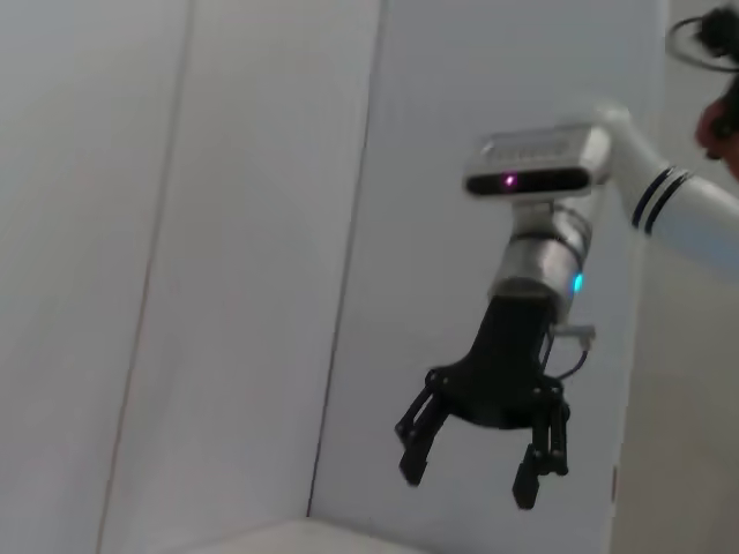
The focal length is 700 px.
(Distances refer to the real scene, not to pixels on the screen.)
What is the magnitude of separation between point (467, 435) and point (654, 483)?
89.1cm

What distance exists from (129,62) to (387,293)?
1.583 ft

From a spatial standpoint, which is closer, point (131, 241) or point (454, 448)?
point (131, 241)

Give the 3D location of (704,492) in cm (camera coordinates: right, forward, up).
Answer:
(75.7, 156.7, -46.9)

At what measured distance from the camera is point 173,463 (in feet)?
2.31

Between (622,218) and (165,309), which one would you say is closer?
(165,309)

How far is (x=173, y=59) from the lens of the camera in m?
0.66

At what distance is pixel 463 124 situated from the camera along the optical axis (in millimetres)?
979

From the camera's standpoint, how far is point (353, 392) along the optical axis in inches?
38.07

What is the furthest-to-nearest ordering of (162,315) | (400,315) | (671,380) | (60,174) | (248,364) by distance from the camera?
(671,380) → (400,315) → (248,364) → (162,315) → (60,174)

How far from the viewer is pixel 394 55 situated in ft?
3.37

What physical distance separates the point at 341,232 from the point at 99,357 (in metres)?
0.45

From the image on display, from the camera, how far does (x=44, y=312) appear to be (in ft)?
1.79

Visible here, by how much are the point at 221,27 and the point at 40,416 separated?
411 mm

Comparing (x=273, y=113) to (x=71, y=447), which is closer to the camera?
(x=71, y=447)

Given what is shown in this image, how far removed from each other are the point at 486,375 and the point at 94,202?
1.138 ft

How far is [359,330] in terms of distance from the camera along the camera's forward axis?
98.0cm

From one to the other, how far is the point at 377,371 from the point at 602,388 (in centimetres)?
29.0

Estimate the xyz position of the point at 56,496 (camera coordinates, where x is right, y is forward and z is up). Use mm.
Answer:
(-250, 581, -177)

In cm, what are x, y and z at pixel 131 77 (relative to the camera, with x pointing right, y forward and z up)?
(-19.8, 61.0, 17.4)

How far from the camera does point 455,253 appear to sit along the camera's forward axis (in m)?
0.95

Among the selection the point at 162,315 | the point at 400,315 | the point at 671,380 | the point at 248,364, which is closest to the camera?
the point at 162,315

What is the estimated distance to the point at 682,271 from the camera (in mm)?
1638
